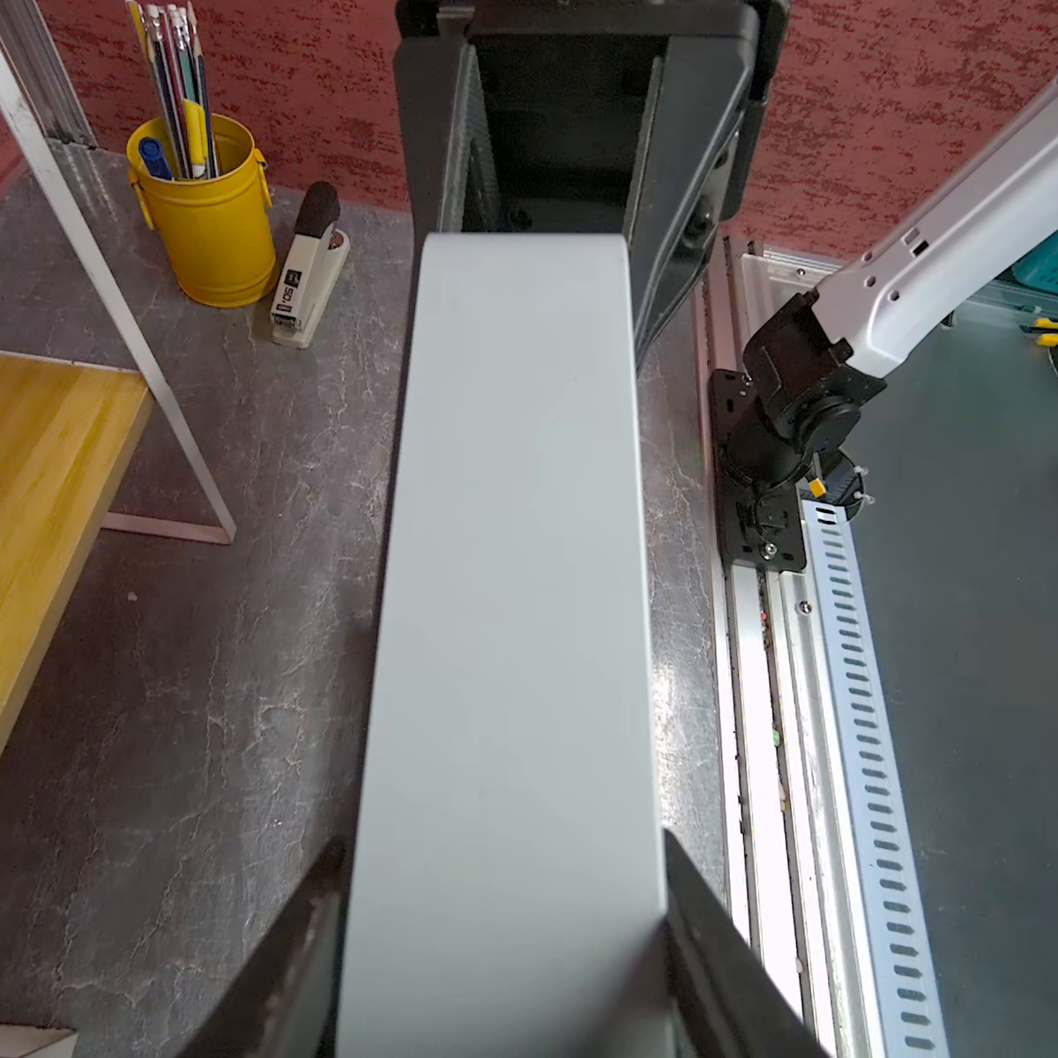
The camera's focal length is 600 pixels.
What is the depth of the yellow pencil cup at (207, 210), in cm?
48.6
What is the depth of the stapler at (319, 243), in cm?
54.8
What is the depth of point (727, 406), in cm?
56.6
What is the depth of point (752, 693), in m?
0.45
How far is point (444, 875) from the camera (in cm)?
7.7
